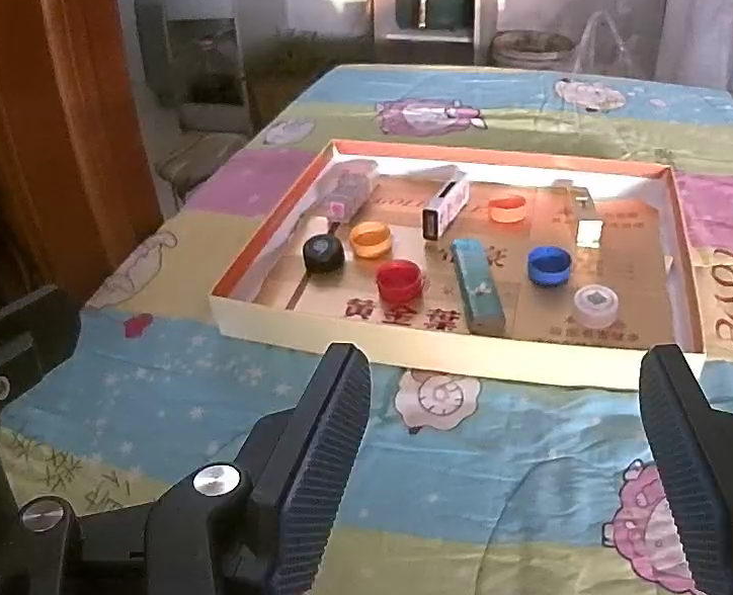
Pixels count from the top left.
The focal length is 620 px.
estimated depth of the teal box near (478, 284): 40.0 centimeters.
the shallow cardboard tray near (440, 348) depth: 35.1 centimeters.
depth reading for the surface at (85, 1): 38.5 centimeters.
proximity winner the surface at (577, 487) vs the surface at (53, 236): The surface at (577, 487).
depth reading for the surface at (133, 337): 41.1 centimeters.
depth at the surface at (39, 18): 35.5 centimeters.
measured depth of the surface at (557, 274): 39.8 centimeters.
